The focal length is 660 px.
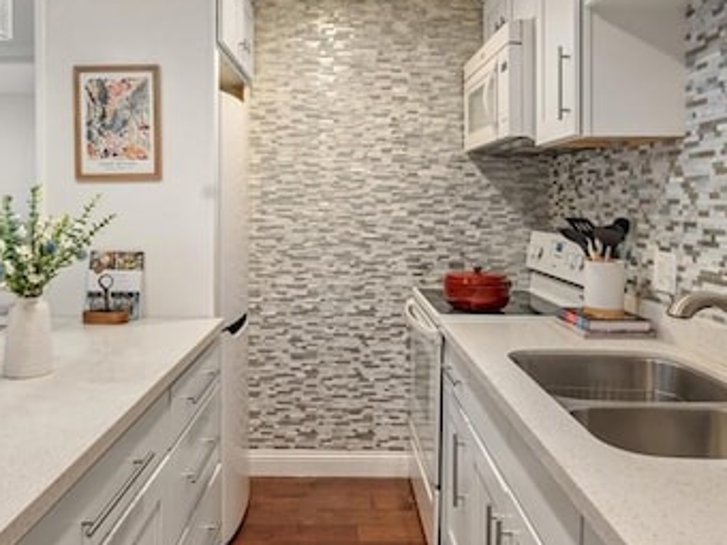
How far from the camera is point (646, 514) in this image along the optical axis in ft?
3.04

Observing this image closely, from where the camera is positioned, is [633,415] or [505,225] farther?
[505,225]

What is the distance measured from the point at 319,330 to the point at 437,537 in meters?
1.12

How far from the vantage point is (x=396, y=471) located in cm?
335

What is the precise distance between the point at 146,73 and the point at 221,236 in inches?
26.0

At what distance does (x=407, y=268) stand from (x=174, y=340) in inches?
58.1

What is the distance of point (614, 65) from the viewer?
1.91 meters

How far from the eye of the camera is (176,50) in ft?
7.66

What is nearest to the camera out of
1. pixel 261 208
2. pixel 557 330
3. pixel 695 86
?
pixel 695 86

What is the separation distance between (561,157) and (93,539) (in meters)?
2.51

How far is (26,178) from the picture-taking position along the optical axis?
21.2ft

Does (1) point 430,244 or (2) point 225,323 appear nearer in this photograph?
(2) point 225,323

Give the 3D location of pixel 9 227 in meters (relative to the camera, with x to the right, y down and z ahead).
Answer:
(-0.86, -0.11, 1.57)

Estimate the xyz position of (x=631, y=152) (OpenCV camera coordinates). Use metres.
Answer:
(0.93, -0.42, 2.32)

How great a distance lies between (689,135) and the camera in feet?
6.38

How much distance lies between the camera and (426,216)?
3227 mm

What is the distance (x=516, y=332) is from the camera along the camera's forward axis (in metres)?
2.18

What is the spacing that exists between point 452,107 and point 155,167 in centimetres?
151

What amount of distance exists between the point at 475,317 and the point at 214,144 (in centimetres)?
115

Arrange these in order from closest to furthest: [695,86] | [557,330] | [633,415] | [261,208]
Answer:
[633,415]
[695,86]
[557,330]
[261,208]

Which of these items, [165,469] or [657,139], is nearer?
[165,469]

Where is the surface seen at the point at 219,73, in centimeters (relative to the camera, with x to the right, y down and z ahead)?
(-57, -79, 251)

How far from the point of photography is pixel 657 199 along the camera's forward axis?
2154 millimetres
